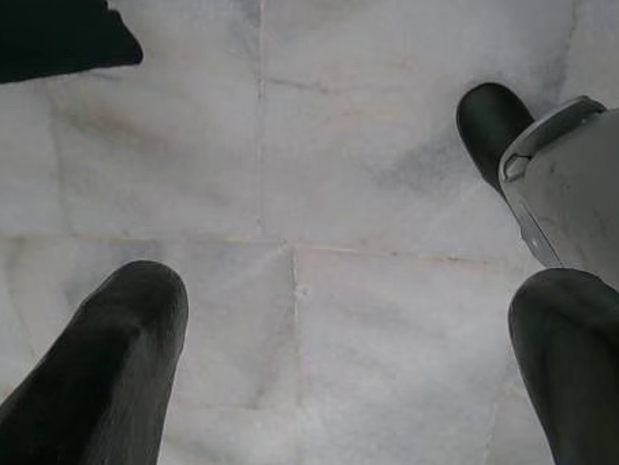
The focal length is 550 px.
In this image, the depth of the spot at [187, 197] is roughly 650mm.
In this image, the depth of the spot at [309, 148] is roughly 607mm.
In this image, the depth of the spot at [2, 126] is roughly 672mm.
